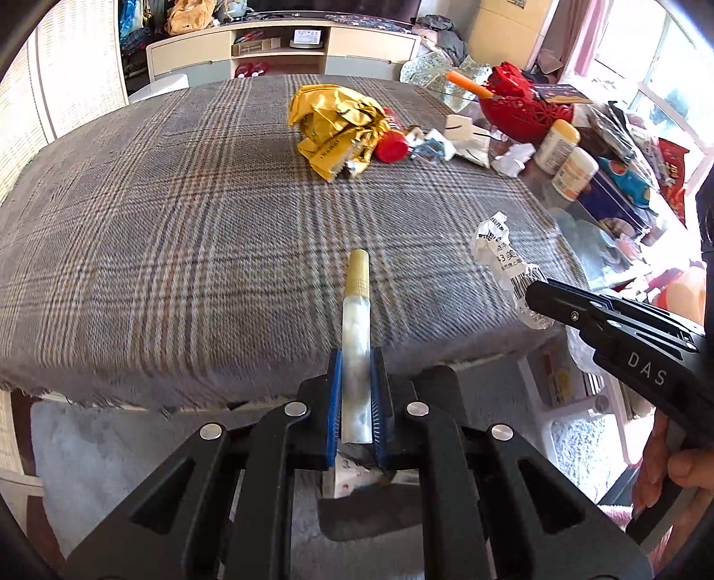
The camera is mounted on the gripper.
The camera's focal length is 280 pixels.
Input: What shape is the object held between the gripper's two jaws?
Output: A long, thin cylinder
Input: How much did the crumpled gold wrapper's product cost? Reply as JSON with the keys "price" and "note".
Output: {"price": null, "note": "The price can't be told from the photo."}
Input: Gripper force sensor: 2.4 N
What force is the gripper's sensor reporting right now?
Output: 2.4 N
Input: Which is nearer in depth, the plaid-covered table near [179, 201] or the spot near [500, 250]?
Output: spot near [500, 250]
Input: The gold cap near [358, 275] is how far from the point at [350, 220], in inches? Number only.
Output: 3.2
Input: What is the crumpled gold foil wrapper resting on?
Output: The gold foil wrapper is on the plaid cloth.
